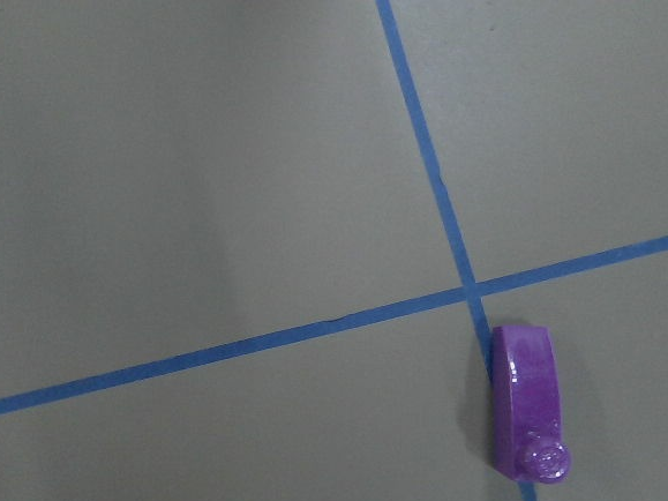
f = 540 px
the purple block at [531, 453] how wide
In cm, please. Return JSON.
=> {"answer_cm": 4.2}
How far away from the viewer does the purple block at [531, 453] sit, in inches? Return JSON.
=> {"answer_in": 12.4}
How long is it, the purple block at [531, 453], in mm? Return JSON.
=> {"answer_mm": 93}
